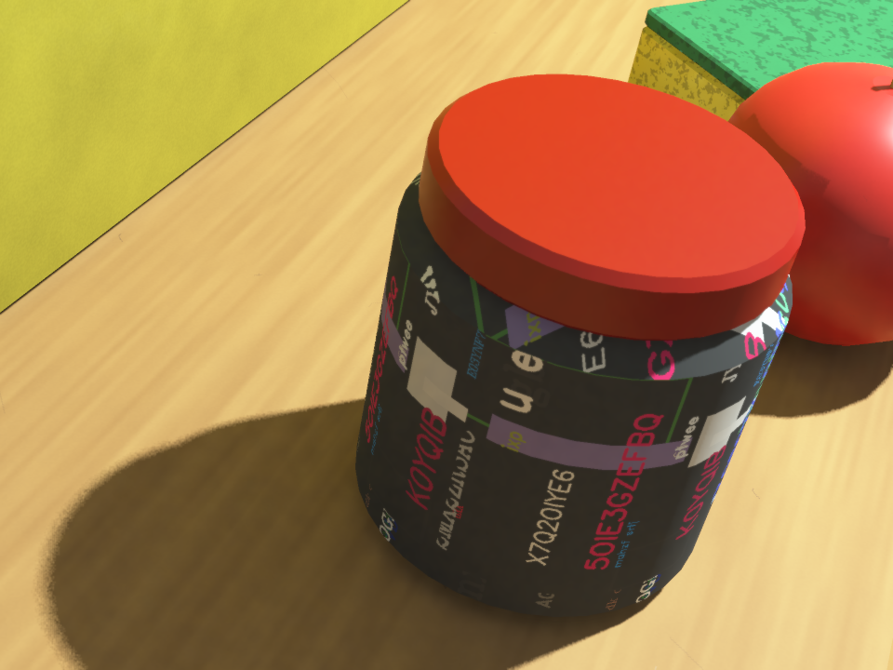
Please give distance of pixel x=576, y=495 from the jar at x=571, y=340.
(a) 35.3 cm
(b) 7.8 cm
(c) 16.6 cm
(d) 3.7 cm
d

Find which of pixel x=819, y=68 and pixel x=425, y=256 lies farther from the camera.
(a) pixel x=425, y=256
(b) pixel x=819, y=68
b

If I'm looking through this camera, how far away is the jar at x=571, y=340?
(a) 11.8 cm
(b) 25.4 cm
(c) 17.3 cm
b

